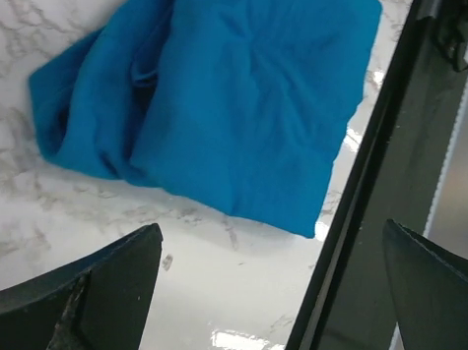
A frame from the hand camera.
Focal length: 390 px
**What side-to-side motion aligns the claw with the blue t-shirt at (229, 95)?
Options: left: 26 millimeters | right: 26 millimeters**
left: 26 millimeters

**Ignoring left-right and up-down, how far ahead of the fingers along the gripper's axis is the blue t-shirt?
Options: 316 millimeters | 121 millimeters | 195 millimeters | 511 millimeters**
121 millimeters

